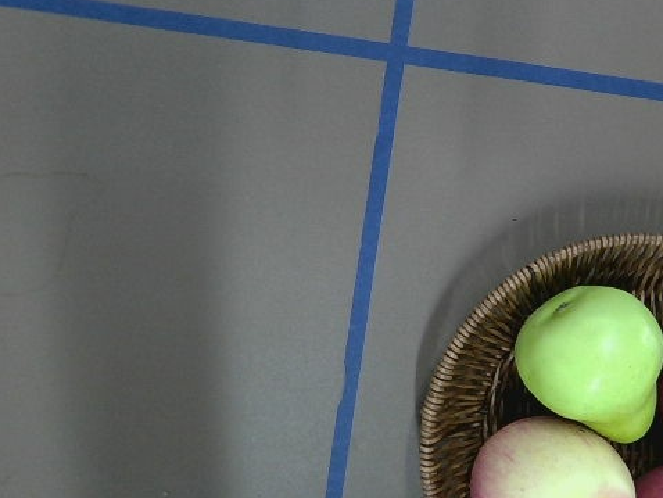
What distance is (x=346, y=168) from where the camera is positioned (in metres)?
0.359

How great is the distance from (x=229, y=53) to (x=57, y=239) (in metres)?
0.140

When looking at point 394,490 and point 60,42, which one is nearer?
point 60,42

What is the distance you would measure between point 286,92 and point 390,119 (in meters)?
0.060

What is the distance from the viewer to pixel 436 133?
0.358 m

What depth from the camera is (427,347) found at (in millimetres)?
373

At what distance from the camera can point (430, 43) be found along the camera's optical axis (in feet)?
1.153

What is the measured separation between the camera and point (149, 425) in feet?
1.225

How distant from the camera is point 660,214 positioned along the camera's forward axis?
0.367 metres

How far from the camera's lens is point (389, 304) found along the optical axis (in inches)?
14.53

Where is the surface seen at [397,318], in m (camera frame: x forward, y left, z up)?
(0.370, -0.038, -0.040)

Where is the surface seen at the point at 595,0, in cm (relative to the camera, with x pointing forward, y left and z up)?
(35.1, -14.8, 13.9)

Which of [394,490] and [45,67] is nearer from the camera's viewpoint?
[45,67]

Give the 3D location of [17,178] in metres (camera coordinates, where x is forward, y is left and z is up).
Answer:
(0.355, 0.171, 0.039)

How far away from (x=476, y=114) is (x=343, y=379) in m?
0.170

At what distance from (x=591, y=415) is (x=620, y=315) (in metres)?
0.052

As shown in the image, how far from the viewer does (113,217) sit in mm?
358

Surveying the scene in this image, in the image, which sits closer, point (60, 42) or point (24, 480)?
point (60, 42)

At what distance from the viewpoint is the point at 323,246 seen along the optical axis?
36.4 cm

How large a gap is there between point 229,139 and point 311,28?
0.075m

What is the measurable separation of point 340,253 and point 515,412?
137 mm
